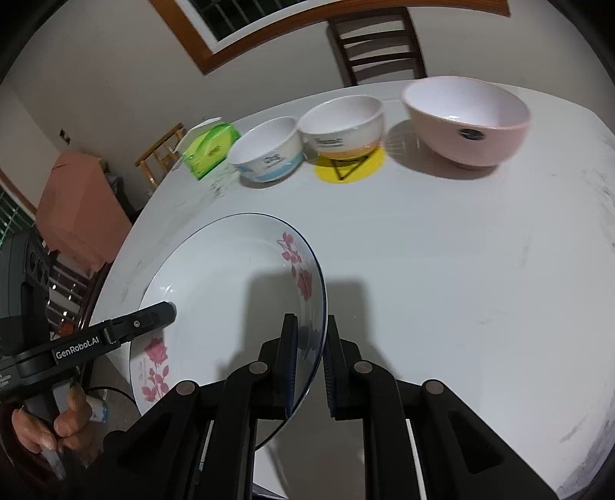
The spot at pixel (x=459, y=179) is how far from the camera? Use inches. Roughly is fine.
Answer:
8 inches
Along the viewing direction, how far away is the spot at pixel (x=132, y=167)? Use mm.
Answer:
1581 millimetres
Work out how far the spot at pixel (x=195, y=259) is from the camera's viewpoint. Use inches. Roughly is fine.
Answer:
7 inches
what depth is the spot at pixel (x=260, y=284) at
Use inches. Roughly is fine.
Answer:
6 inches
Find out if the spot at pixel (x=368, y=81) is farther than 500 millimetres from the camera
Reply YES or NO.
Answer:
YES
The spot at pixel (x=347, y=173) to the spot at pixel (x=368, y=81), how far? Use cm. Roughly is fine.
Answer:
91 centimetres
